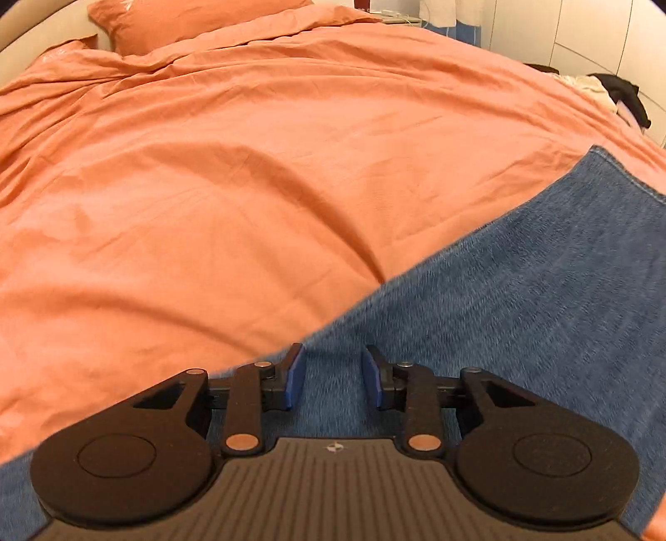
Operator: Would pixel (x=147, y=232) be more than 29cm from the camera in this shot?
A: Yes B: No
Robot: B
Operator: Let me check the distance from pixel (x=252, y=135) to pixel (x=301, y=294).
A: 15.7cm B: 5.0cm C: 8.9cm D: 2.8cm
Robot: A
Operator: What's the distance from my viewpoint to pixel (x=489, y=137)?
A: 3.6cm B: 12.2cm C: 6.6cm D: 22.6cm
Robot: D
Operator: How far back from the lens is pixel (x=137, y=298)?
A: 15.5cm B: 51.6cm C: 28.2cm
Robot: A
